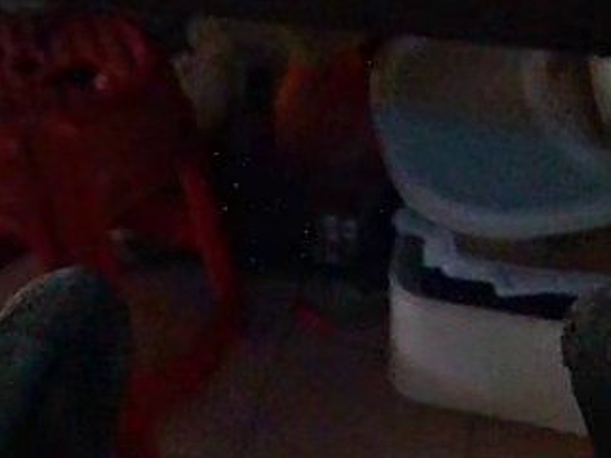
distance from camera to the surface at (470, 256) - 0.800 meters.
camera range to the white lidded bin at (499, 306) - 0.814 meters.
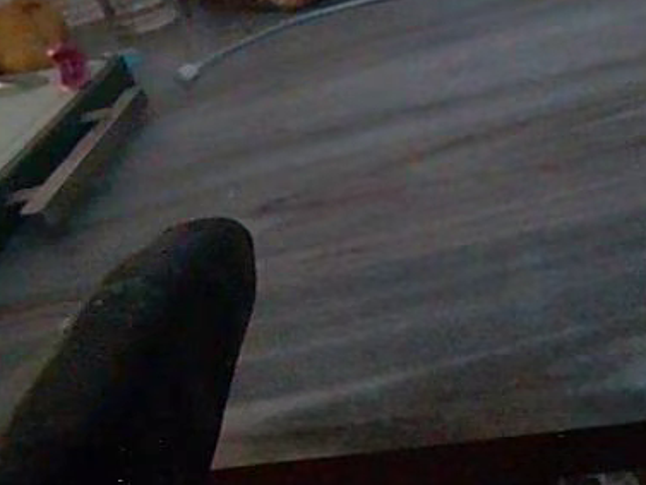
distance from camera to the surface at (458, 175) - 0.260 meters.
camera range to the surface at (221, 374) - 0.090 meters.
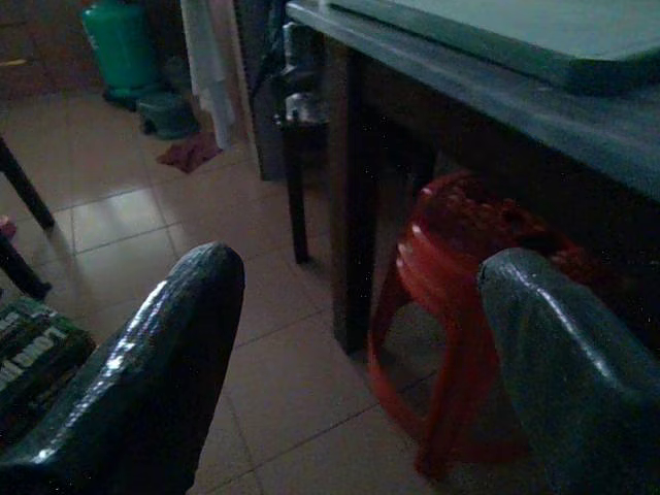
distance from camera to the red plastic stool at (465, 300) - 0.469 meters.
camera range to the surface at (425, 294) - 0.522 meters.
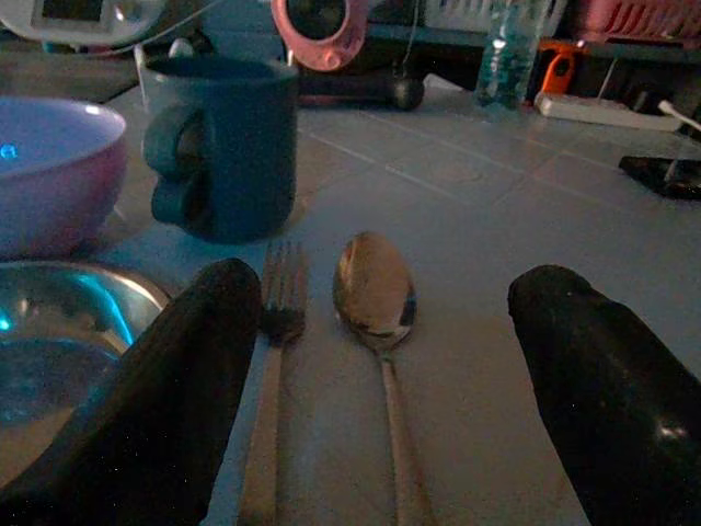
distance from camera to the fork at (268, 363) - 0.160 meters.
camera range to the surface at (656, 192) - 0.348 meters.
